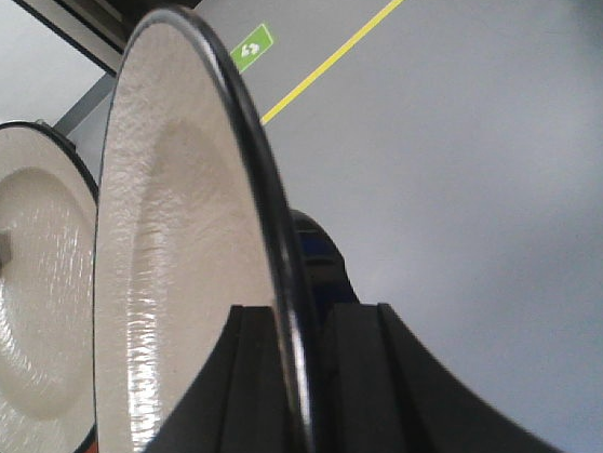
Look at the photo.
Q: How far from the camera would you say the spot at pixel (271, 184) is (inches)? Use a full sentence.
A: The camera is separated from the spot at pixel (271, 184) by 4.2 inches.
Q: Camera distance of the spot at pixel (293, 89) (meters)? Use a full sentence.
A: The range from the camera to the spot at pixel (293, 89) is 2.131 meters.
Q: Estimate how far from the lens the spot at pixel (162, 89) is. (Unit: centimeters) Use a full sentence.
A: The spot at pixel (162, 89) sits 18.7 centimeters from the camera.
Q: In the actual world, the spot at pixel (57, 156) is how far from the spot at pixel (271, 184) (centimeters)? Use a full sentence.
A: The segment joining the spot at pixel (57, 156) and the spot at pixel (271, 184) has a length of 28.5 centimeters.
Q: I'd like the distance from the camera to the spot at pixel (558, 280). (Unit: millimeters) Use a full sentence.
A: The range from the camera to the spot at pixel (558, 280) is 1177 millimeters.
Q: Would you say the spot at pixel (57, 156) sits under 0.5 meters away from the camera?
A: yes
